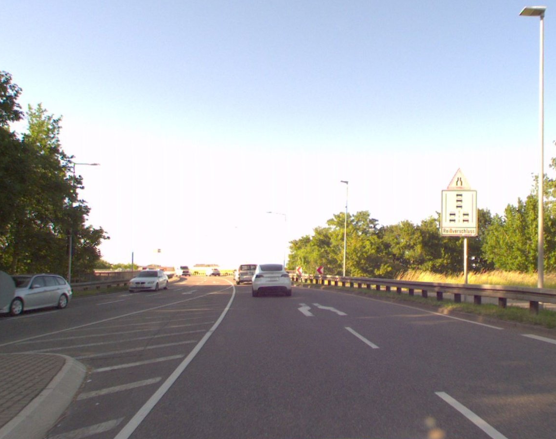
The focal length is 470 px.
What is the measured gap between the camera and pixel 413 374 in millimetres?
6067

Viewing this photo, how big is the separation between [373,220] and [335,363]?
185ft

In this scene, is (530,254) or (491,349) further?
(530,254)

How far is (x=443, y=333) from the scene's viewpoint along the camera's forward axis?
9.48 metres

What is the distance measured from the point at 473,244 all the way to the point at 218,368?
6495 centimetres

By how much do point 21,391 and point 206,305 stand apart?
13.7 m

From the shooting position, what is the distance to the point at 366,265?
4811 cm

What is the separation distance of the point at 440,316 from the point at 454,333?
343cm

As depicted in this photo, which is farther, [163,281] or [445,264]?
[445,264]

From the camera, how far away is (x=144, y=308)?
18.5 m

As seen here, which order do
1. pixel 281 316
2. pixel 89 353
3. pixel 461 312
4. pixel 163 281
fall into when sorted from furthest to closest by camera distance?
pixel 163 281
pixel 281 316
pixel 461 312
pixel 89 353

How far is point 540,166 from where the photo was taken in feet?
40.7

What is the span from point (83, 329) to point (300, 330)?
5599 millimetres

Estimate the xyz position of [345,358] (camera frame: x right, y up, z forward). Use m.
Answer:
(1.11, -2.21, 7.32)

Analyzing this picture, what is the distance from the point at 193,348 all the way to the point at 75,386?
2.90 m

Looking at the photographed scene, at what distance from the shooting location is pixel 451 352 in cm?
748

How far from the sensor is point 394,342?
28.3ft

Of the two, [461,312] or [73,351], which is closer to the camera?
[73,351]

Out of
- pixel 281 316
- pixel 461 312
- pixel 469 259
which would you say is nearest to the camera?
pixel 461 312

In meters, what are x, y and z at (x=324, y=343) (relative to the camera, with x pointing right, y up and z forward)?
(0.94, -2.38, 8.90)

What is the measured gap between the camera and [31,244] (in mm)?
28593

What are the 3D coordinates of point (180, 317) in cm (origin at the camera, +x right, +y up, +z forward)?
(-295, -305, 1488)

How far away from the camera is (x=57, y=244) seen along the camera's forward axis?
3894cm
